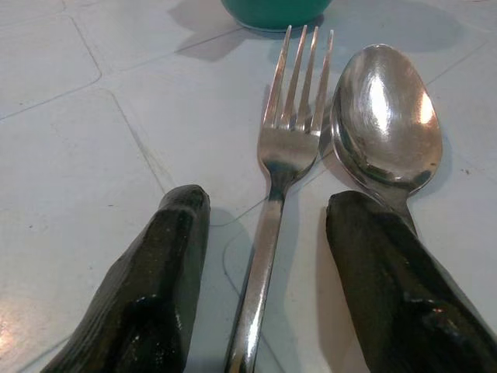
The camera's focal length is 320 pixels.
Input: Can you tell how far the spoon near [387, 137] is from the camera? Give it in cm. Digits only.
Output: 11.4
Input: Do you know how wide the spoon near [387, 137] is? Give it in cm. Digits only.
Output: 4.1
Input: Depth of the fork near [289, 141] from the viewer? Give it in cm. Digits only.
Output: 12.0
